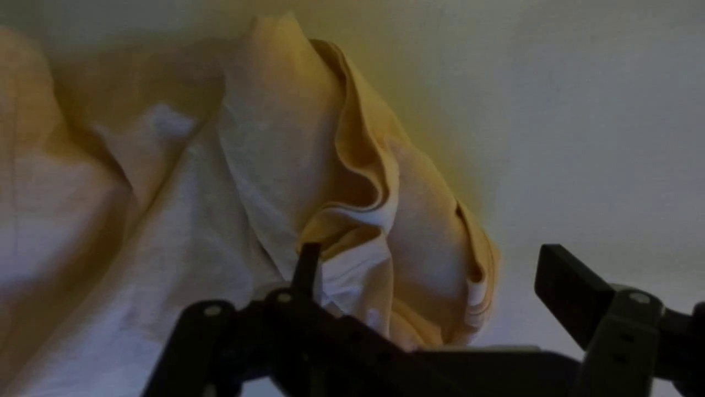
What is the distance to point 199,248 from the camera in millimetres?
212

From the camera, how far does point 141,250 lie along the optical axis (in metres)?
0.204

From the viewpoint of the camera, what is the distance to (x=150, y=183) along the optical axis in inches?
8.10

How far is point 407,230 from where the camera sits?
201 millimetres

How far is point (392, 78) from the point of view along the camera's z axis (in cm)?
21.7

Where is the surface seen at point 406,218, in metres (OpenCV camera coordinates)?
(0.026, 0.009, 0.198)

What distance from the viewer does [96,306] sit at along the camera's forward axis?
201 millimetres

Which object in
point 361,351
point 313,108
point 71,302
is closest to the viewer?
point 361,351

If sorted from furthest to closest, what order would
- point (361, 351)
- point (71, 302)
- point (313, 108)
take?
point (71, 302), point (313, 108), point (361, 351)

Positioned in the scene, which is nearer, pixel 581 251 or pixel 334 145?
pixel 334 145

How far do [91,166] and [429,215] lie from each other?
167mm

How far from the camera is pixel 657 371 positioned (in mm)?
116

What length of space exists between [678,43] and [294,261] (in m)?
0.232

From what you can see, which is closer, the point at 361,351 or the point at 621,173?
the point at 361,351

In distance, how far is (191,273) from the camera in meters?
0.213

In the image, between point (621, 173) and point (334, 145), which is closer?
point (334, 145)

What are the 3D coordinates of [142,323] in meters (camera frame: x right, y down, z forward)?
(-0.110, 0.064, 0.210)

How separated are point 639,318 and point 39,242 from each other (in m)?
0.241

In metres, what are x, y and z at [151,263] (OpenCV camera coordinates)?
(-0.103, 0.032, 0.206)

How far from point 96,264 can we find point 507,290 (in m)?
0.233

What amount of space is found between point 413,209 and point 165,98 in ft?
0.447

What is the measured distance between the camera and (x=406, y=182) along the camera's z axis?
0.629ft

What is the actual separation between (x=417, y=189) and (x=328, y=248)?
0.170ft
